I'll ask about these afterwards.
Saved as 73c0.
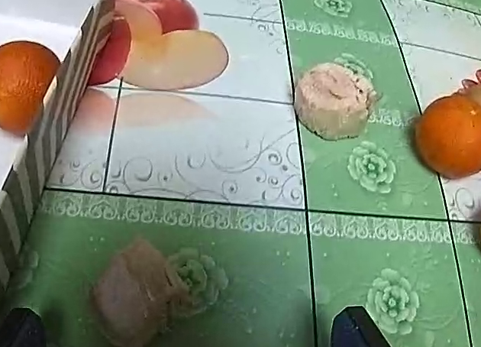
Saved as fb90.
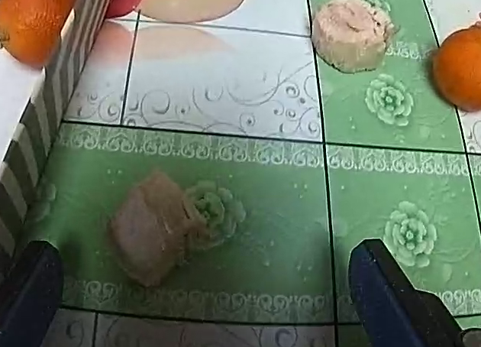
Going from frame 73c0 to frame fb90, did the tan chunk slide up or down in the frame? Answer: up
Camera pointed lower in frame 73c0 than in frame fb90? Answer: no
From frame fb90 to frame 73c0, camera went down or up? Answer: up
